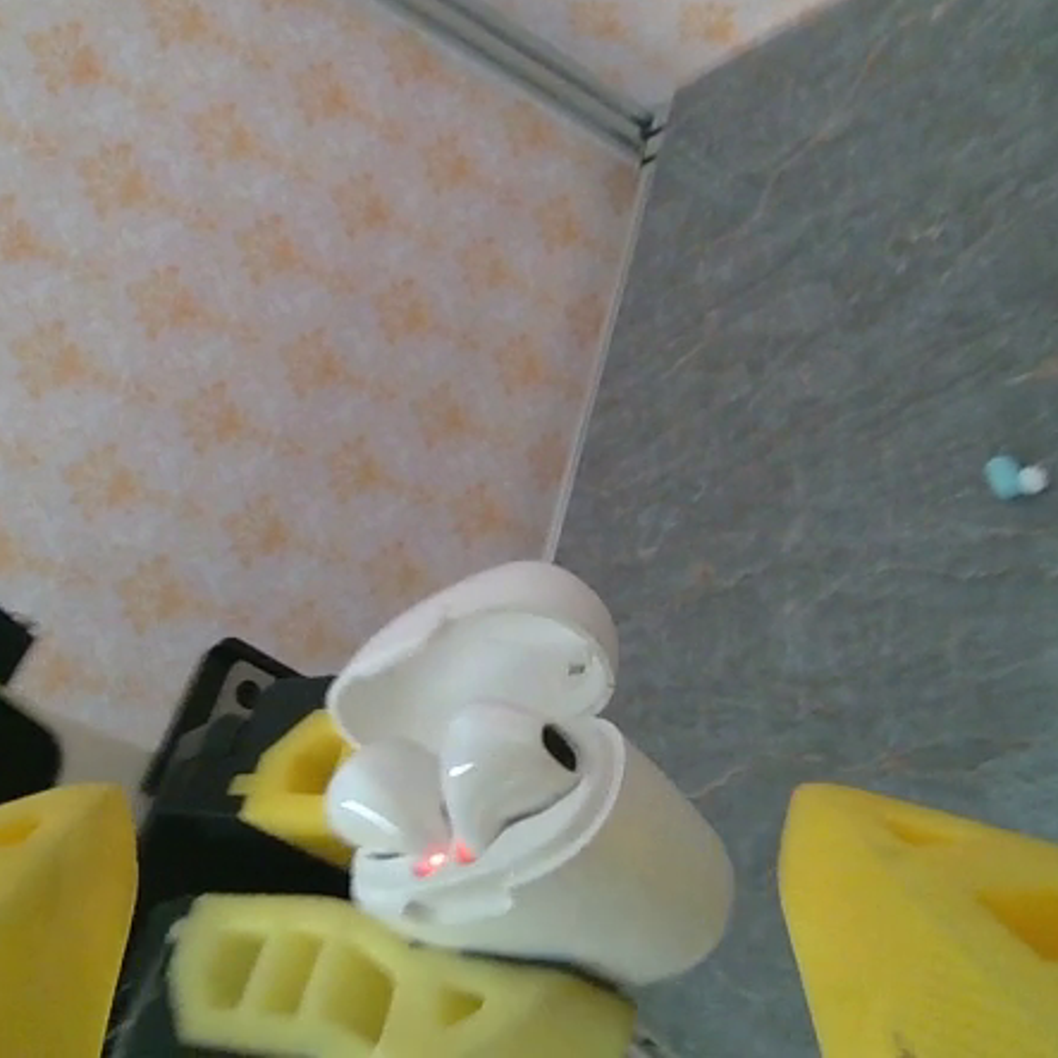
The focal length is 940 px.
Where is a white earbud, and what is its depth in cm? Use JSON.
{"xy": [507, 765], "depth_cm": 10.0}
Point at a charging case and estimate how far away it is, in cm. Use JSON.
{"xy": [607, 884], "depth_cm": 9.8}
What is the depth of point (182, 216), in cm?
71.6
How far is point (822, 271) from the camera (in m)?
0.61
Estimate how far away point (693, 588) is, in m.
0.61
